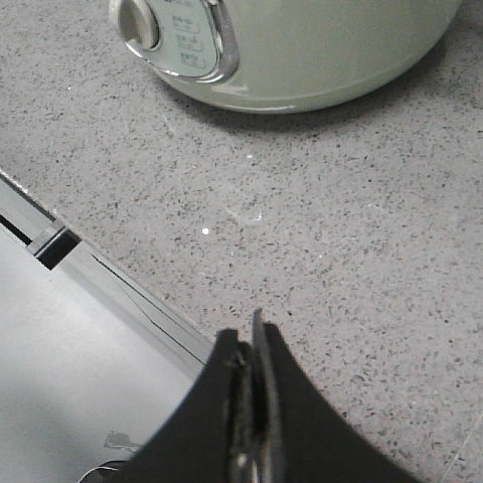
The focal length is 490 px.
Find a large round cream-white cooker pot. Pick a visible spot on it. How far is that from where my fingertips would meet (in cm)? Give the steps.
Where the fingertips would meet: at (252, 365), depth ~ 11.7 cm
Large round cream-white cooker pot: at (254, 55), depth ~ 28.9 cm
Forward = object depth - fingertip depth = 28.9 - 11.7 = 17.2 cm
Right of the fingertips ~ 0.5 cm
Down from the fingertips ~ -13.3 cm
Distance = sqrt(forward**2 + right**2 + down**2) = sqrt(17.2**2 + 0.5**2 + (-13.3)**2) = 21.7 cm
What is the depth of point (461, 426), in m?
0.235
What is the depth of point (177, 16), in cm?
27.0
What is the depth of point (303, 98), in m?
0.312
